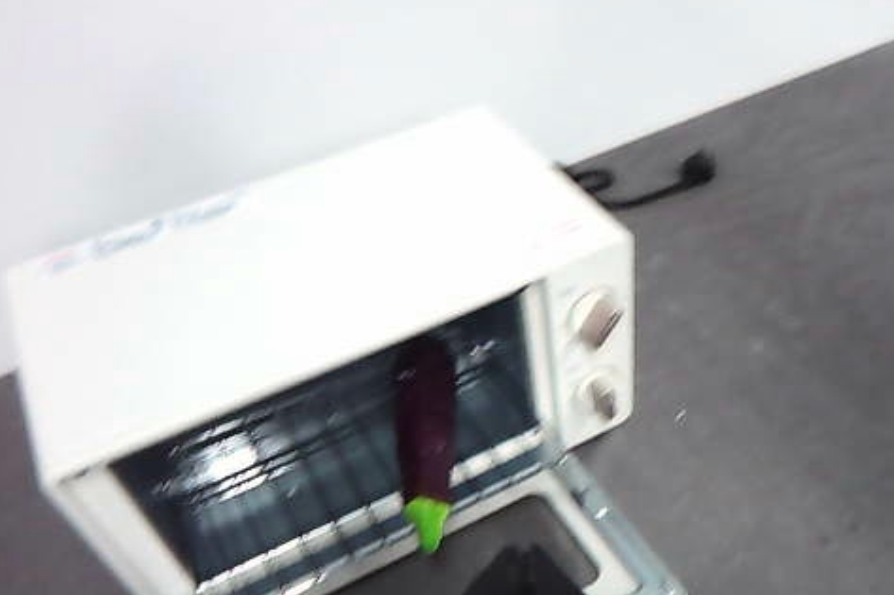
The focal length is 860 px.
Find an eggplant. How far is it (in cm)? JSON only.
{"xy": [426, 422], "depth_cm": 56.6}
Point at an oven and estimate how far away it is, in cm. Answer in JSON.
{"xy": [309, 278], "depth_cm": 52.7}
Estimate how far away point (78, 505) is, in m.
0.457
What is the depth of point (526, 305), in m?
0.526
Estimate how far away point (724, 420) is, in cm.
69.2
